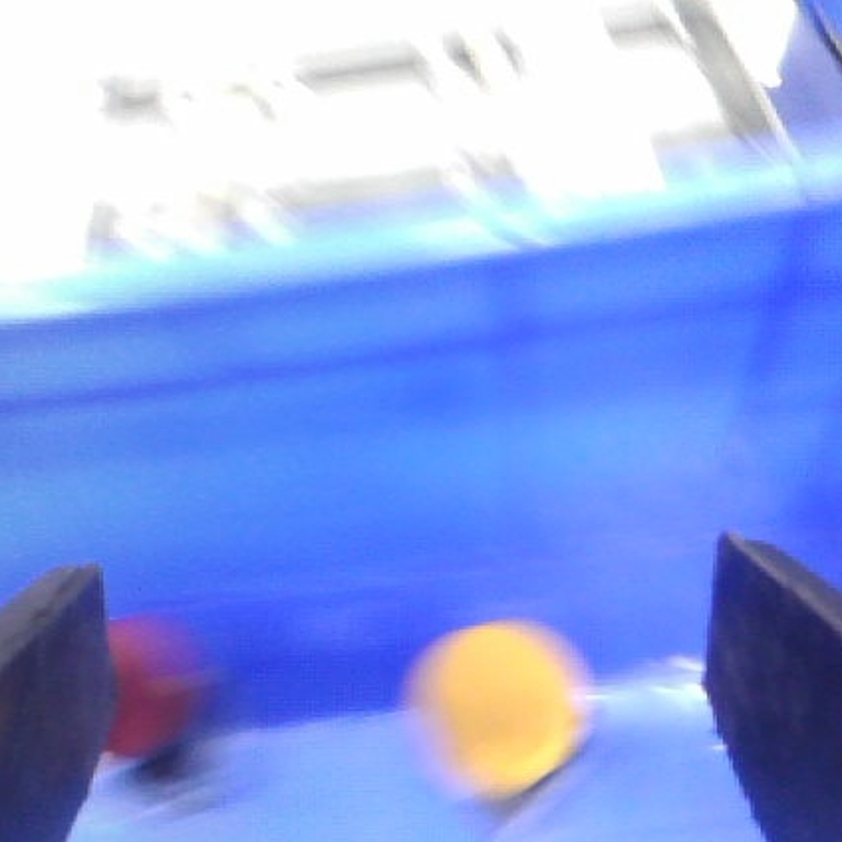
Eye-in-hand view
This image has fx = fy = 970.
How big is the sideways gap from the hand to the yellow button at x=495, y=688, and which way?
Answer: 2.3 centimetres to the right
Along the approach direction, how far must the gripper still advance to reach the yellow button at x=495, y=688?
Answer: 9.6 centimetres
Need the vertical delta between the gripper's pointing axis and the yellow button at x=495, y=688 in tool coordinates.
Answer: 8.7 centimetres down
